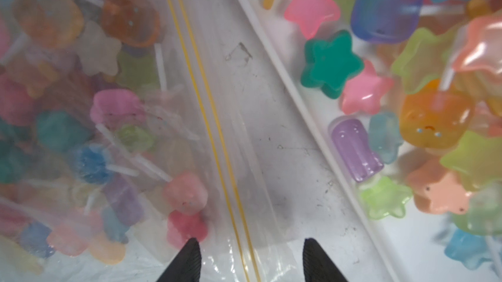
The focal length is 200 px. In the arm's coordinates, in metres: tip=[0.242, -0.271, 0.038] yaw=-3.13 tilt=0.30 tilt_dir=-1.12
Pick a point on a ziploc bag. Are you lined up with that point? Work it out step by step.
Ziploc bag: at (116, 161)
Going straight down, the gripper lands at: (259, 223)
Gap right in the picture ~ -0.077 m
Gap up in the picture ~ 0.036 m
Picture right, in the arm's axes = (cos(yaw), sin(yaw)) = (cos(-3.13), sin(-3.13)) = (-1.000, -0.012)
Picture up, in the arm's axes = (-sin(yaw), cos(yaw)) = (0.012, -1.000)
Move = gap right * picture right + gap up * picture up = -0.077 * (-1.000, -0.012) + 0.036 * (0.012, -1.000) = (0.077, -0.035) m
Goal = tip + move = (0.242, -0.271) + (0.077, -0.035) = (0.319, -0.306) m
Distance to move = sqrt(0.077**2 + (-0.035)**2) = 0.085 m
Lined up (within 0.02 m)? 0.085 >= 0.02, so no
